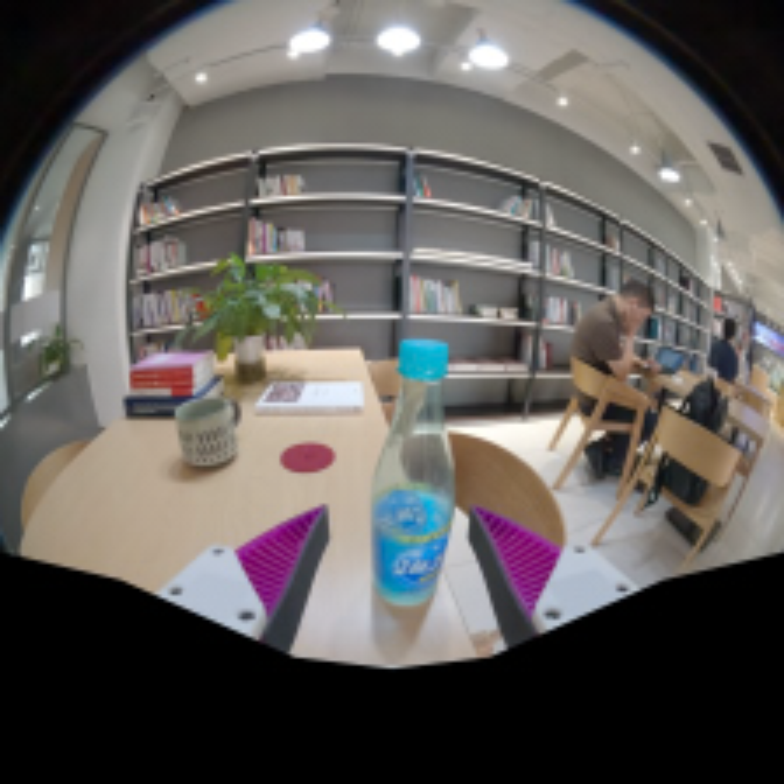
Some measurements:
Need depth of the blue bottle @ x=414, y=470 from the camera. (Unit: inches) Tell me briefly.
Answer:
The camera is separated from the blue bottle @ x=414, y=470 by 7 inches.
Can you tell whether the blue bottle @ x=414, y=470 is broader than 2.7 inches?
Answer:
No.
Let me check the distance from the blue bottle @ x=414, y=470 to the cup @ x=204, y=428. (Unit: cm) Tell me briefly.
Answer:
Between the blue bottle @ x=414, y=470 and the cup @ x=204, y=428, the distance is 35 centimetres.
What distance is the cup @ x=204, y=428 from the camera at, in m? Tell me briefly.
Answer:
The range from the camera to the cup @ x=204, y=428 is 0.38 metres.
